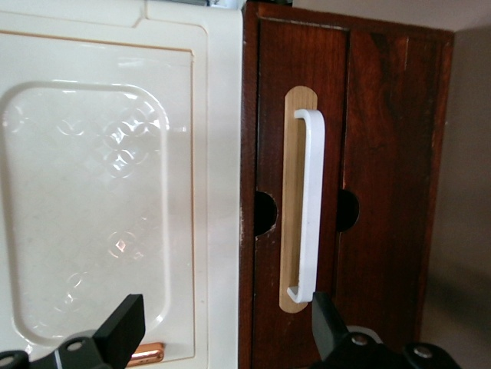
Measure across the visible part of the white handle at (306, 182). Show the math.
True size ~ 15.9 cm
Opposite edges: (302, 302), (310, 110)
Apparent size = sqrt((310 - 302)**2 + (302 - 110)**2) = 192 px
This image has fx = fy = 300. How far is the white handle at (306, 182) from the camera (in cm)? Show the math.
Distance from the camera = focal length * true size / apparent size = 300 * 15.9 / 192 = 24.8 cm
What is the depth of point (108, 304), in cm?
24.9
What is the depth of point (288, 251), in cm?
27.4
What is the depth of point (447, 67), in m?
0.279
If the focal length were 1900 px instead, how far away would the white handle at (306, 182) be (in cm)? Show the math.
Distance from the camera = focal length * true size / apparent size = 1900 * 15.9 / 192 = 157.3 cm
